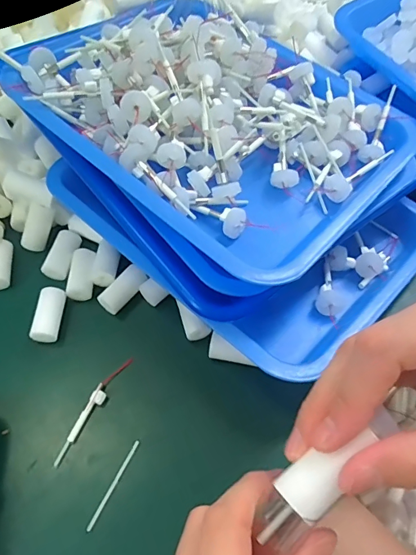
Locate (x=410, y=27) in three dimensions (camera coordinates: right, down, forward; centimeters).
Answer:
(20.6, -25.4, 44.2)

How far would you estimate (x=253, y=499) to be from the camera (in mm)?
161

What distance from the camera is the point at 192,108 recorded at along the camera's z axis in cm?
31.2

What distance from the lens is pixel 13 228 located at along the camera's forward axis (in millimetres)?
386

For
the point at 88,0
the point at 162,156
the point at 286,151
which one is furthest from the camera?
the point at 88,0

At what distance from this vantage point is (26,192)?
351 millimetres

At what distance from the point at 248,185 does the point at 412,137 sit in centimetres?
14.0

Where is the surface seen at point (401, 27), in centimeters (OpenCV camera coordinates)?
(20.0, -25.8, 44.8)

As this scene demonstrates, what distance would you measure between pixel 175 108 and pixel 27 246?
176 millimetres

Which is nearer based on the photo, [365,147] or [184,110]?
[184,110]

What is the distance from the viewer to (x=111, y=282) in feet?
1.15

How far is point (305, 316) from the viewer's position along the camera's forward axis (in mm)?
331

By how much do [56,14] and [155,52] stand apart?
20.8 centimetres

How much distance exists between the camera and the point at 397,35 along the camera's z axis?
1.468 feet

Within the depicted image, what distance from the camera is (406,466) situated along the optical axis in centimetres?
14.5

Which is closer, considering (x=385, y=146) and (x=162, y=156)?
(x=162, y=156)

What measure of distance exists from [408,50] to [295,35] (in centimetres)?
11.5

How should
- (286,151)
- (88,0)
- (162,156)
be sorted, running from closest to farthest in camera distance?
(162,156) < (286,151) < (88,0)

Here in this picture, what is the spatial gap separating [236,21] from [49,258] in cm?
26.3

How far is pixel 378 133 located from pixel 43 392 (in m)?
0.33

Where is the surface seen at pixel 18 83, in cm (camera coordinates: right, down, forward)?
(-14.3, -14.7, 33.1)

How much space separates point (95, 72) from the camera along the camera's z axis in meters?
0.32

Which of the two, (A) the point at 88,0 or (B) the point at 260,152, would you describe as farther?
(A) the point at 88,0
